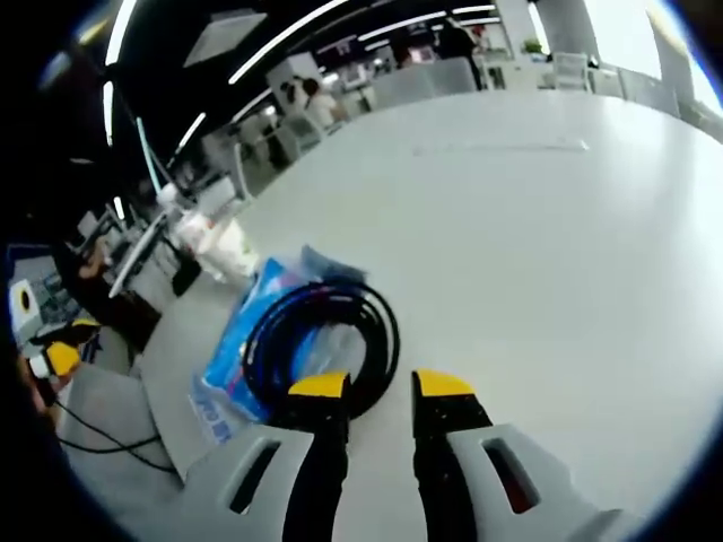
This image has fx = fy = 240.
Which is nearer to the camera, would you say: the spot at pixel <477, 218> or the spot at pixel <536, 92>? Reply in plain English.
The closer one is the spot at pixel <477, 218>.

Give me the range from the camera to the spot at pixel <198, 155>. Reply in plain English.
About 3.395 m from the camera.

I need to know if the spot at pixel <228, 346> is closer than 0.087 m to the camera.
No

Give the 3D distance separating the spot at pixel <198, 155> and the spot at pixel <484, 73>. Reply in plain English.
It comes to 4.902 m.

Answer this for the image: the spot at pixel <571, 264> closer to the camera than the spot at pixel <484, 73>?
Yes

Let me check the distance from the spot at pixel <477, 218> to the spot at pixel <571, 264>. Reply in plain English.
Approximately 0.102 m.

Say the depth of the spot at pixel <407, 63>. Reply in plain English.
Somewhere near 1.883 m.

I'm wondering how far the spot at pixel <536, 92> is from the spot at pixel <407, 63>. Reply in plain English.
Around 2.103 m, point to point.

